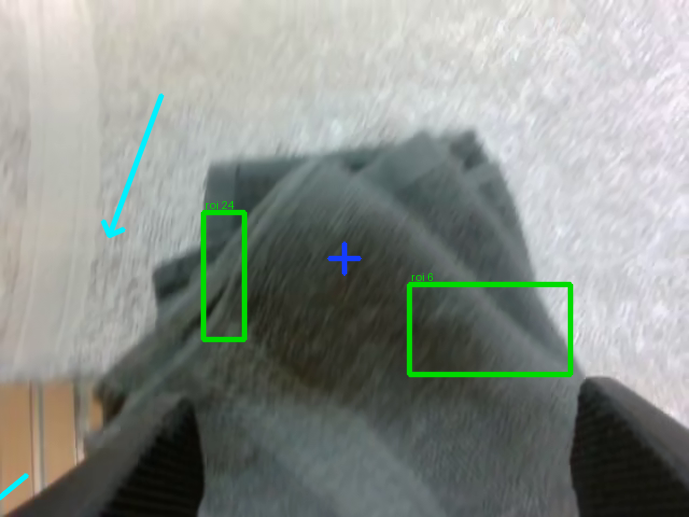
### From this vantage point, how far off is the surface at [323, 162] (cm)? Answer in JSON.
{"value_cm": 23.5}

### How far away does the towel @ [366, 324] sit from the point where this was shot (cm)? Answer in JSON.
{"value_cm": 22.7}

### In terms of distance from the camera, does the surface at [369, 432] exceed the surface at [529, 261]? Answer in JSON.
{"value": false}

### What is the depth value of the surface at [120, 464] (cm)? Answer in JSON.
{"value_cm": 7.8}

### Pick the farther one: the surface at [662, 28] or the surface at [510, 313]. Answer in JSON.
{"value": "surface at [662, 28]"}

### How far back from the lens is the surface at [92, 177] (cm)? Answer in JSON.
{"value_cm": 29.8}

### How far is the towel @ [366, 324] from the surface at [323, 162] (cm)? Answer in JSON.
{"value_cm": 6.0}

